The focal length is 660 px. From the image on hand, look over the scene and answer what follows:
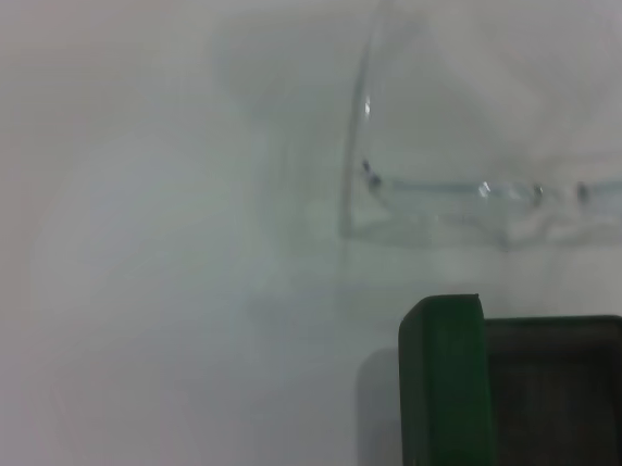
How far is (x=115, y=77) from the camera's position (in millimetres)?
350

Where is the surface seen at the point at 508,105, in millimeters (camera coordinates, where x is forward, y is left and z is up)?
(296, -87, 56)

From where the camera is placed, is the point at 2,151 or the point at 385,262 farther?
the point at 2,151

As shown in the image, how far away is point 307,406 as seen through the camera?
11.18 inches

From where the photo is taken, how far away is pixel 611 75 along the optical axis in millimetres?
289

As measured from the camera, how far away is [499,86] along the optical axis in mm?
300

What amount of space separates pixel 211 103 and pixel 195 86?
1.4cm

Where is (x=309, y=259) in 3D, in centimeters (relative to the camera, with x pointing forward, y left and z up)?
(30.1, 0.1, -1.2)

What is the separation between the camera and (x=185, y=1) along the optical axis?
1.154ft

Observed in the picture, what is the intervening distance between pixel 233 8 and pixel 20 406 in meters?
0.225

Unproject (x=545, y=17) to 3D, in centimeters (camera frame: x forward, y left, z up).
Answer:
(30.3, -10.5, 9.6)

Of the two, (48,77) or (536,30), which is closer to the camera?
(536,30)

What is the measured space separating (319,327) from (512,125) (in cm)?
12.2

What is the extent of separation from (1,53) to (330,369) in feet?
0.844

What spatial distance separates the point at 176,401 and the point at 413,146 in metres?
0.158

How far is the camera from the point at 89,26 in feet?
1.189

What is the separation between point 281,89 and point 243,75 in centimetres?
2.2

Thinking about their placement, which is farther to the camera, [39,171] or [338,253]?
[39,171]

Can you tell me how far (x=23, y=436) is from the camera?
0.311 meters

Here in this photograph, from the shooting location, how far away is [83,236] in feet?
1.087

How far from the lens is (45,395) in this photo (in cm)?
31.4
